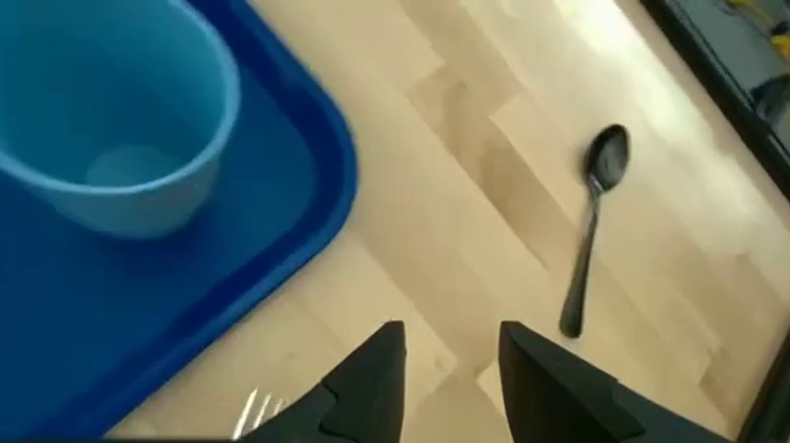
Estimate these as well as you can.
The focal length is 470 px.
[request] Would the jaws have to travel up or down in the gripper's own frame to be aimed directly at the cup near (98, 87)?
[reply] Up
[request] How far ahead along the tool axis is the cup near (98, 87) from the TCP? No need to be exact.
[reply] 0.11 m
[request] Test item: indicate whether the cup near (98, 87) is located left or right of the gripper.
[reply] Left
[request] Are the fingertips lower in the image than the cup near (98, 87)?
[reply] Yes
